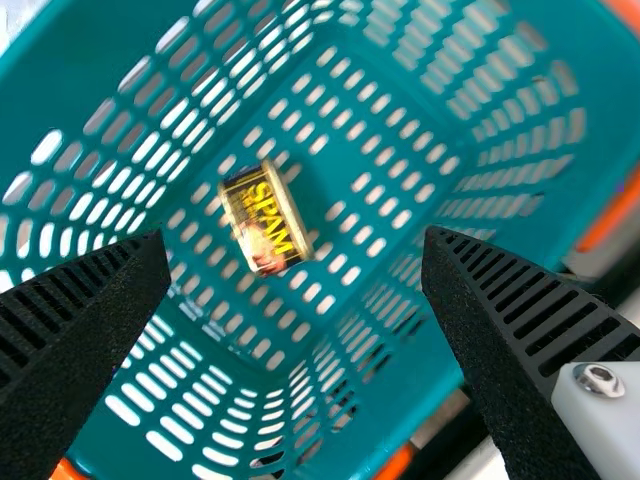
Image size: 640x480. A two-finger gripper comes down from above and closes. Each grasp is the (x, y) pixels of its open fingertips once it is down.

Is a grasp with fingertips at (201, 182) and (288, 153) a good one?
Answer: No

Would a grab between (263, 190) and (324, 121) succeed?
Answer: No

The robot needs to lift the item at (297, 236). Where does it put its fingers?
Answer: [[228, 236], [303, 205]]

